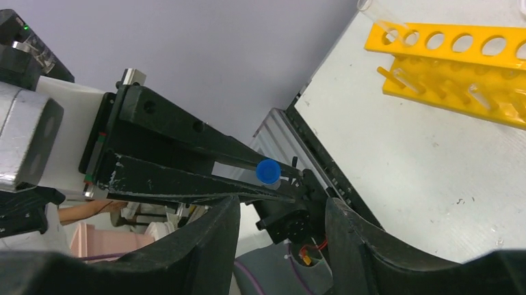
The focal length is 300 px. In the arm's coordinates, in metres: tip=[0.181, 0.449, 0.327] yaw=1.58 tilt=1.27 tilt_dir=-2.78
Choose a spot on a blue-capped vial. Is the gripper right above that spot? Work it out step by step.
Blue-capped vial: at (269, 171)
Going straight down, the gripper lands at: (476, 220)
Gap right in the image ≈ -0.006 m
Gap up in the image ≈ 0.015 m
Image right, in the arm's axes = (cos(yaw), sin(yaw)) = (cos(1.58), sin(1.58)) = (-0.009, 1.000)
Image up, in the arm's axes = (-sin(yaw), cos(yaw)) = (-1.000, -0.009)
Move = gap right × image right + gap up × image up = -0.006 × (-0.009, 1.000) + 0.015 × (-1.000, -0.009) = (-0.015, -0.006) m
New position = tip + move = (0.181, 0.449) + (-0.015, -0.006) = (0.166, 0.443) m
Length of the move = √((-0.015)² + (-0.006)²) = 0.016 m
Lined up (within 0.02 m)? 0.016 < 0.02, so yes
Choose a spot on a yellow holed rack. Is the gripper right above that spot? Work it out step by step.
Yellow holed rack: at (512, 91)
Going straight down, the gripper lands at: (476, 220)
Gap right in the image ≈ 0.060 m
Gap up in the image ≈ 0.145 m
Image right, in the arm's axes = (cos(yaw), sin(yaw)) = (cos(1.58), sin(1.58)) = (-0.009, 1.000)
Image up, in the arm's axes = (-sin(yaw), cos(yaw)) = (-1.000, -0.009)
Move = gap right × image right + gap up × image up = 0.060 × (-0.009, 1.000) + 0.145 × (-1.000, -0.009) = (-0.146, 0.059) m
New position = tip + move = (0.181, 0.449) + (-0.146, 0.059) = (0.035, 0.508) m
Length of the move = √((-0.146)² + 0.059²) = 0.157 m
Lined up (within 0.02 m)? 0.157 ≥ 0.02, so no
